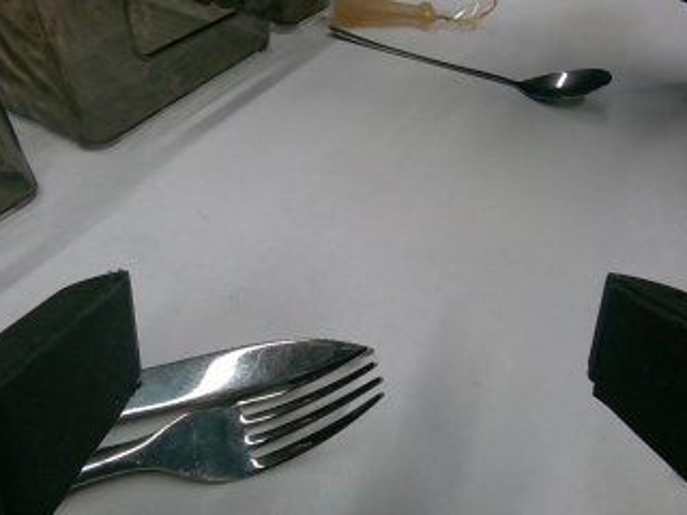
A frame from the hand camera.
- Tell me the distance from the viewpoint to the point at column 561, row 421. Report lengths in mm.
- 153 mm
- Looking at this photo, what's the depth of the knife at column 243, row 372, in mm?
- 146 mm
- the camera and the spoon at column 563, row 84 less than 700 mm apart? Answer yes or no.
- yes
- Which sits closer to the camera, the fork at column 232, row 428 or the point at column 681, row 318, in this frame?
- the point at column 681, row 318
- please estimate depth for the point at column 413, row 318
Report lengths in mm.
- 173 mm
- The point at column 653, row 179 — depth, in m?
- 0.252 m
